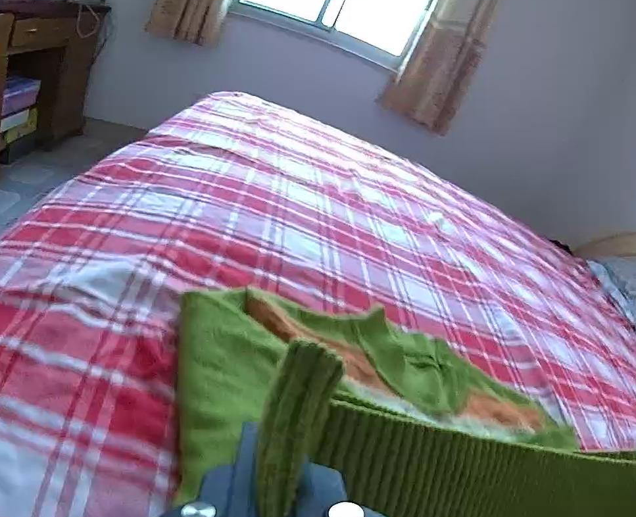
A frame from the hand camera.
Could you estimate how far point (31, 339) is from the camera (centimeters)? Approximately 20.0 centimetres
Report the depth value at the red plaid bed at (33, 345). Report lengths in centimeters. Approximately 19.7 centimetres
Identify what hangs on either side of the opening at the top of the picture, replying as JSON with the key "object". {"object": "curtains"}
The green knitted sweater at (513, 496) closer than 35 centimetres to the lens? Yes
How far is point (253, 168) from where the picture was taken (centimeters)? Approximately 62.0 centimetres
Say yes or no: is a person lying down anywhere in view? No, nobody is in view.
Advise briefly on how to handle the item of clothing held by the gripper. Grip gently and avoid stretching the knit.
